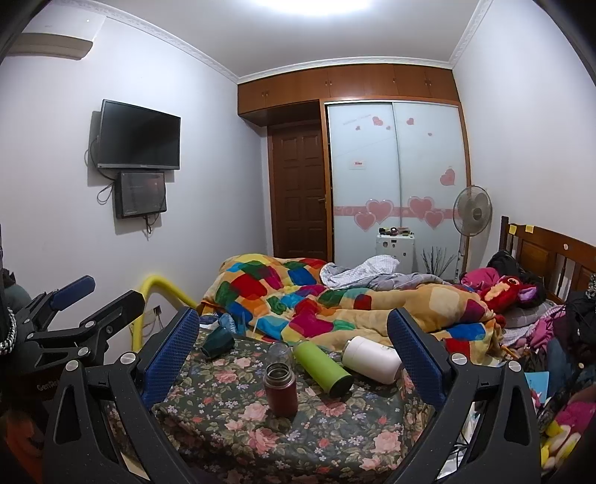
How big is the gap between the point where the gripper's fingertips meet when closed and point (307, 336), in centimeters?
73.5

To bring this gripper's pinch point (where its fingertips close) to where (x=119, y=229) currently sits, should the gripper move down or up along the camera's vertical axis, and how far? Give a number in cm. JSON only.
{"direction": "up", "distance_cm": 14.2}

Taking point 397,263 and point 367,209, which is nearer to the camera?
point 397,263

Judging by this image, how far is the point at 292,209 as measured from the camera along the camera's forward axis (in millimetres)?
3212

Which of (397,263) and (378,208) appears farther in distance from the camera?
(378,208)

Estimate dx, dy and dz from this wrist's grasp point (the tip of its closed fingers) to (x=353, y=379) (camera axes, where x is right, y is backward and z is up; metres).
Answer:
(0.136, -0.301, -0.256)

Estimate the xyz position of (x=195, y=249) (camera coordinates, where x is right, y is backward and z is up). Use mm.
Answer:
(-852, -1945, -27)

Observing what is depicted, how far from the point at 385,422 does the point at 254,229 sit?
286.8 centimetres

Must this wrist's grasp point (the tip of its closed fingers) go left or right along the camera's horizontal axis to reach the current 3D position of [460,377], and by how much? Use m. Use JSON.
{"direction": "right", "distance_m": 0.063}

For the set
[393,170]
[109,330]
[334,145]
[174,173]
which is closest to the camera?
[109,330]

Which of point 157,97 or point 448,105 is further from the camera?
point 448,105

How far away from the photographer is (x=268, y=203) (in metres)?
3.303

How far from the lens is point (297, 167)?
3.067 m

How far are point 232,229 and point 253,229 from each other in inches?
19.68

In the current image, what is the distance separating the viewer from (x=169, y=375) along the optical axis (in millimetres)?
90

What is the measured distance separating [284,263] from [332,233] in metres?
1.079

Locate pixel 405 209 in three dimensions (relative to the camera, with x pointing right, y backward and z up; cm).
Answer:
(117.6, -214.5, 37.9)

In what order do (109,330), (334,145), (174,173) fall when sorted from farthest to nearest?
(334,145), (174,173), (109,330)

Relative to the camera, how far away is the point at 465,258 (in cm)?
189.5

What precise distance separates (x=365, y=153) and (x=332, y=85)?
865 mm

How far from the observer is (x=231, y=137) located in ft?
7.921

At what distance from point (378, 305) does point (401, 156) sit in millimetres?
1795

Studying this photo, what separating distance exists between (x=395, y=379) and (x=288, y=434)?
0.256m

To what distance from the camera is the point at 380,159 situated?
2.133m

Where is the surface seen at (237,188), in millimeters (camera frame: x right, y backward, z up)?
(-628, -2604, 678)

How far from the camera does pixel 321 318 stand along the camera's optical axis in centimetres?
92.6

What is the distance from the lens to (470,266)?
1858 millimetres
